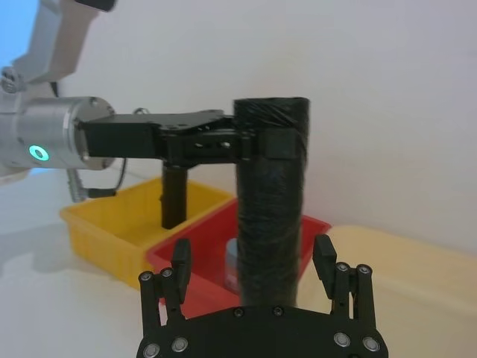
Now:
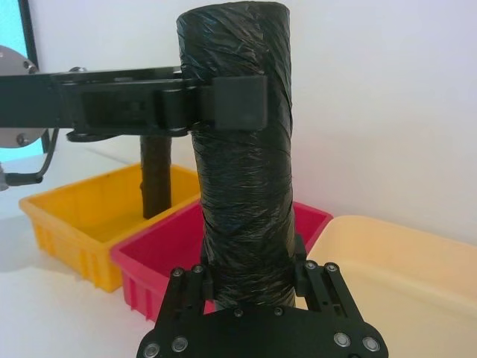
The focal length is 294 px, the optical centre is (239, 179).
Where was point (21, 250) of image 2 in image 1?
[58, 254]
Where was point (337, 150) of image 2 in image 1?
[335, 168]
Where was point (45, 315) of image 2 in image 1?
[88, 308]
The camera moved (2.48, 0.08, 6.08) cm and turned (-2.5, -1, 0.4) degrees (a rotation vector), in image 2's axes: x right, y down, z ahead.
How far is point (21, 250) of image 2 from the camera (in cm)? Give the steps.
Same point in image 1: (58, 254)
Lens distortion: small
With the camera's turn undone = (58, 254) rotated by (2.5, 1, -0.4) degrees = (67, 241)
Parallax in x = 67 - 21 = 46 px
Pixels from centre = 67 - 239 = -172 px
Depth = (focal length * move right - pixels from centre * move ahead) / parallax = (294 * 2.48 - (-172) * 6.08) / 46 = (729.12 - (-1045.76)) / 46 = 1774.88 / 46 = 38.6 cm
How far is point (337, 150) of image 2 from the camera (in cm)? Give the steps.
Same point in image 1: (335, 168)
Lens distortion: small
With the camera's turn undone = (335, 168) rotated by (2.5, 1, -0.4) degrees = (341, 154)
Parallax in x = 341 - 337 = 4 px, too small to triangulate
Depth by eye ≈ 43.1 cm
